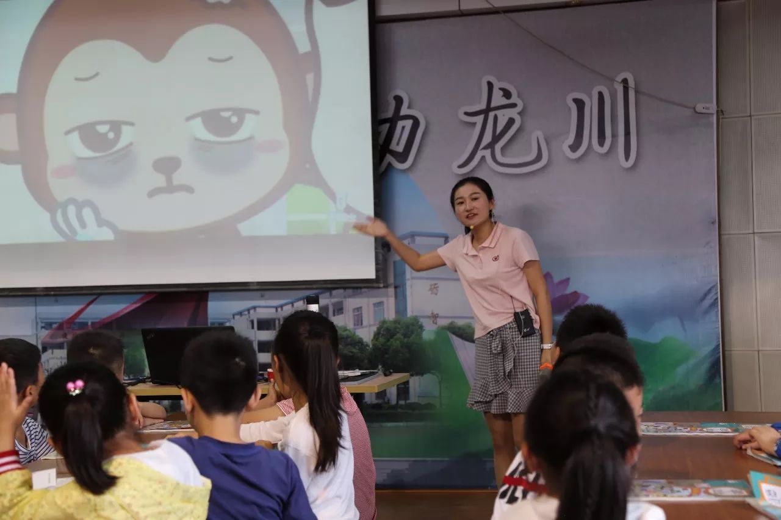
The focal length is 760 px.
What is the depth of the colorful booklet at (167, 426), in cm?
232.4
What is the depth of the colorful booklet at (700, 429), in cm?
208.6
